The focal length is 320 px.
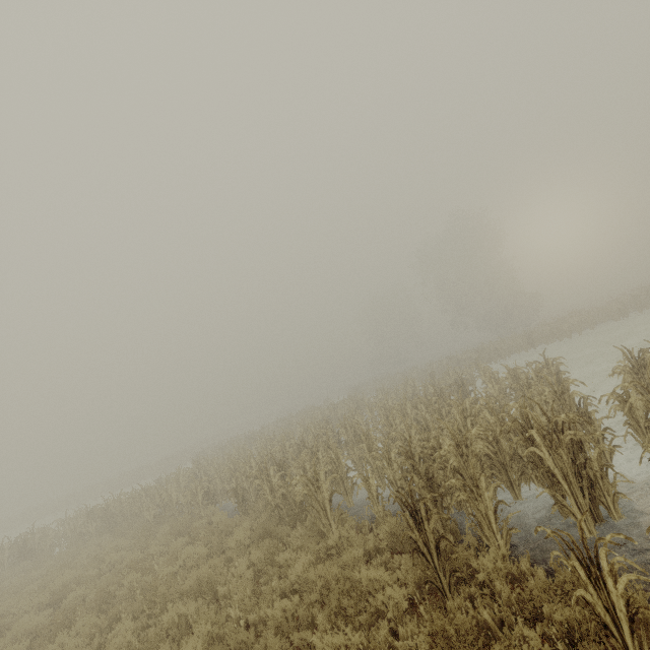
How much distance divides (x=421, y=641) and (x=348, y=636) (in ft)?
3.20

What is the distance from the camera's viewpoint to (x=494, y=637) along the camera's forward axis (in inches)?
154

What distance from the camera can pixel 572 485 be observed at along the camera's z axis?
16.7ft

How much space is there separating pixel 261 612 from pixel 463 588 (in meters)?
3.42

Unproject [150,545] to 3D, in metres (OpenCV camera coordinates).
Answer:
(-5.95, 7.54, 11.09)

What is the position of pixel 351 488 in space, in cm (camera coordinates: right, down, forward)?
(79, 479, 955)

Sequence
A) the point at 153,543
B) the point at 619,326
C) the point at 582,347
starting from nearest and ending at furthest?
the point at 153,543, the point at 582,347, the point at 619,326

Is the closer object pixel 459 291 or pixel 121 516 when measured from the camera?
pixel 121 516

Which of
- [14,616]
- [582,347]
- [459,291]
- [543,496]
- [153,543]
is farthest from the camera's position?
[459,291]

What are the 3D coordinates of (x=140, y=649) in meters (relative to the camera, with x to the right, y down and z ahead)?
(-3.42, 6.02, 6.03)

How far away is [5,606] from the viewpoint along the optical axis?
10.0 meters

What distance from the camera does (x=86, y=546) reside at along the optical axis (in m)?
15.5

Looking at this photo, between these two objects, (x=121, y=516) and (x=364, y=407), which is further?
(x=364, y=407)

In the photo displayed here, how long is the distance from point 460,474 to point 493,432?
124 centimetres

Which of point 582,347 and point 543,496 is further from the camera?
point 582,347

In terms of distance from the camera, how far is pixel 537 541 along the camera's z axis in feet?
17.4

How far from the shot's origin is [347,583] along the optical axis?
5.04 m

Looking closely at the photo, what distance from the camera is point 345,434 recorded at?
1361 centimetres
